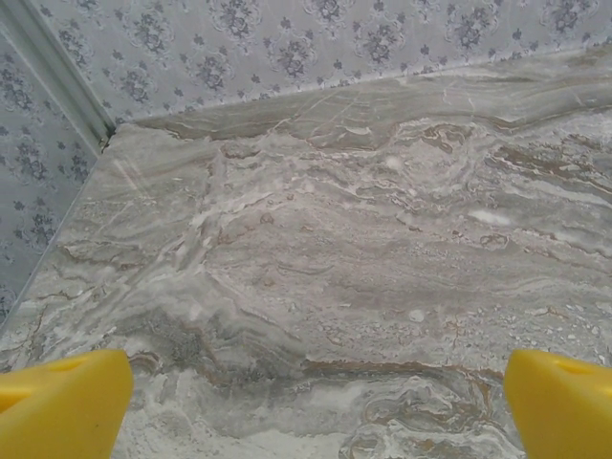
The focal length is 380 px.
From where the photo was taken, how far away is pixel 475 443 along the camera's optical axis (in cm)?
21.6

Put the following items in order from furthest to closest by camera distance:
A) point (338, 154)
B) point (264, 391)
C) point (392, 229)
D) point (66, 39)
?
point (66, 39) → point (338, 154) → point (392, 229) → point (264, 391)

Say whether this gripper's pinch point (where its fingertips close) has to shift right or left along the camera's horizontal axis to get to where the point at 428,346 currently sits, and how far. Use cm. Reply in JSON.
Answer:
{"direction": "right", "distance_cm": 8.4}

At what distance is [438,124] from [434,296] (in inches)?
8.39

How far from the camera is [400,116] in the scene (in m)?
0.427

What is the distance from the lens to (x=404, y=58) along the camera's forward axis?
19.38 inches

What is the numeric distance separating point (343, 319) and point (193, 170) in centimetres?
25.5

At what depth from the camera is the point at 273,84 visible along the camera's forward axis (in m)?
0.521

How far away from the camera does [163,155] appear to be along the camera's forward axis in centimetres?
46.1

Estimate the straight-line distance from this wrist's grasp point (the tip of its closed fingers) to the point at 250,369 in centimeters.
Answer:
19.1

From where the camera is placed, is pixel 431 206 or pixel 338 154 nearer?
pixel 431 206

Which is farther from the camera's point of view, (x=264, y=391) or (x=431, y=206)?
(x=431, y=206)

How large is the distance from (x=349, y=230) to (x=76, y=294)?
25.5 cm

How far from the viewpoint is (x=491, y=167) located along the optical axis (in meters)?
0.352

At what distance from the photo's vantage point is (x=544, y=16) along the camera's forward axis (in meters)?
0.449

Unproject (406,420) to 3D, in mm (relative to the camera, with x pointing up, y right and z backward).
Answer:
(-118, 63, -230)

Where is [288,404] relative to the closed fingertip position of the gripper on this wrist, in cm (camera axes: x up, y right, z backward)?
(-8.1, -1.2, -15.5)

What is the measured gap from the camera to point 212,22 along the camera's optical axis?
46.3cm

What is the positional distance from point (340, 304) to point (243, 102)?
1.107 feet

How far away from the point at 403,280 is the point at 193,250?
0.626 ft

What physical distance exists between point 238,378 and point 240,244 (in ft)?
0.401

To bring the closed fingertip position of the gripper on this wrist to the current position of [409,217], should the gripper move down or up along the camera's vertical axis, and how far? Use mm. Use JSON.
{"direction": "up", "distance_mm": 45}

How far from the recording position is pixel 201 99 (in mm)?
536

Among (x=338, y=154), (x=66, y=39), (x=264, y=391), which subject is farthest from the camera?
(x=66, y=39)

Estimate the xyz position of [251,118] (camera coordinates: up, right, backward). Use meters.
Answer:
(0.143, -0.068, -0.482)

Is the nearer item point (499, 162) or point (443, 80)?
point (499, 162)

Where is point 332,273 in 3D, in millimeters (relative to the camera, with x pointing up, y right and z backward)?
(-36, 23, -308)
